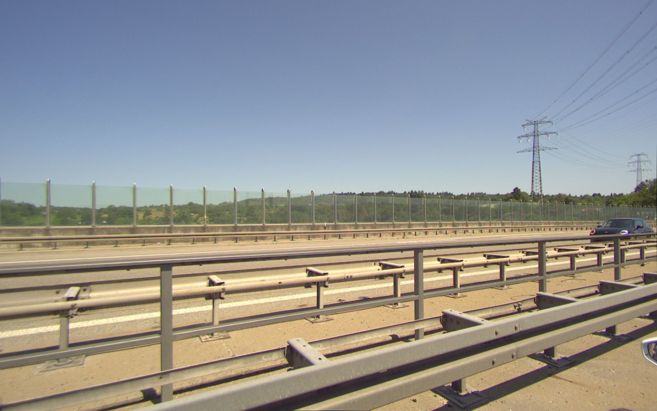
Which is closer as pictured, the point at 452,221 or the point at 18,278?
the point at 18,278

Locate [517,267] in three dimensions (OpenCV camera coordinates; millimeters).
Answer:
(5165, 1583, 9339)

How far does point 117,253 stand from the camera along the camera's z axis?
47.9 ft

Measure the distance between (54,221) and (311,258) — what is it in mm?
15458

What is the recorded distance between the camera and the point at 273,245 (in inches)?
754

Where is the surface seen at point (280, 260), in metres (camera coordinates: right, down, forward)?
(-1.74, 1.73, 11.60)

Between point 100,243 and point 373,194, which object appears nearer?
point 100,243

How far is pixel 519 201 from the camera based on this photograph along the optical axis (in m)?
40.5

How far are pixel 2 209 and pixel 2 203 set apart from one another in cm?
36

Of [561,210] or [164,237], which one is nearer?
[164,237]

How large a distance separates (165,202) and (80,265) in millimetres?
10787

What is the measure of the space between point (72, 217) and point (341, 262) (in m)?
16.6

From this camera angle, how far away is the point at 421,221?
31.9 metres

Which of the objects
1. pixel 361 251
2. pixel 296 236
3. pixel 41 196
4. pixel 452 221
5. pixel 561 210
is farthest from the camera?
pixel 561 210

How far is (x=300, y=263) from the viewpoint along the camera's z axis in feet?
35.3

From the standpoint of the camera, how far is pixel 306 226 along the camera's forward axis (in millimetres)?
25733

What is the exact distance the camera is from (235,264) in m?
10.5

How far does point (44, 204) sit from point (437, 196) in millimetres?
29959

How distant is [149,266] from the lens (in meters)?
10.2

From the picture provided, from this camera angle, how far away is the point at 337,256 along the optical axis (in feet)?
41.5

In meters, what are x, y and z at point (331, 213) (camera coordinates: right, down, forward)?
(0.02, 0.43, 27.34)

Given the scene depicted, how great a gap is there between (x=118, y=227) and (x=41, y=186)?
13.6 feet

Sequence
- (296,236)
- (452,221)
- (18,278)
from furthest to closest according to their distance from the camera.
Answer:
(452,221) > (296,236) > (18,278)
